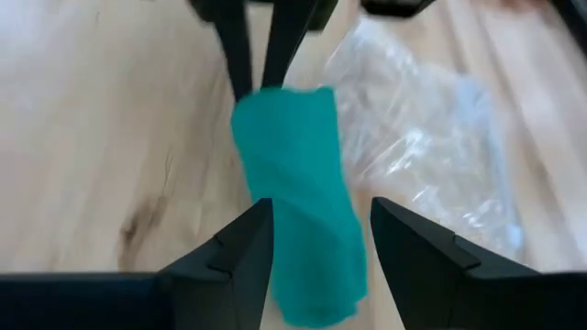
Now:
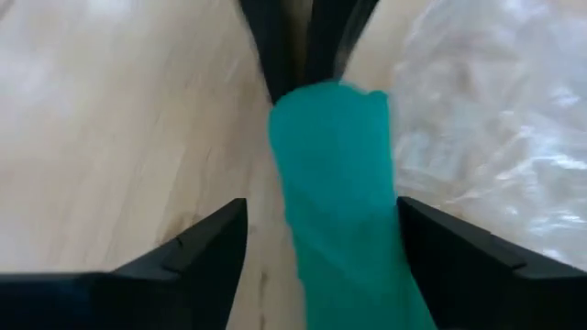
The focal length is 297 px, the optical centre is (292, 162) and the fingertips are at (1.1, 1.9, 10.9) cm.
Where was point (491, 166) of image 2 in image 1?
[386, 156]
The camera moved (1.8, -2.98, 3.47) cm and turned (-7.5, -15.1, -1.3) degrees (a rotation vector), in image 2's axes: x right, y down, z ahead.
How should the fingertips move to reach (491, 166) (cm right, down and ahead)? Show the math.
In image 1: (386, 156)
Lens distortion: small
Corrected for the turn = (386, 156) rotated by (7.5, 15.1, 1.3) degrees = (485, 117)
Shift in y = 117 - 166 = -49 px
Pixels from centre = 117 - 162 = -45 px
Depth = (focal length * move down - pixels from centre * move ahead) / shift = (297 * (-2.98) - (-45) * 3.47) / (-49) = (-885.06 - (-156.15)) / (-49) = -728.91 / (-49) = 14.9 cm
Right of the camera = (x - centre x) * depth / focal length = (491 - 292) * 14.9 / 297 = 10.0 cm
Down from the camera = (y - centre y) * depth / focal length = (166 - 162) * 14.9 / 297 = 0.2 cm
From the fingertips = (right, down, depth) - fingertips = (10.0, 0.2, 14.9) - (1.1, 1.9, 10.9) = (8.9, -1.7, 4.0) cm
Between the fingers? no
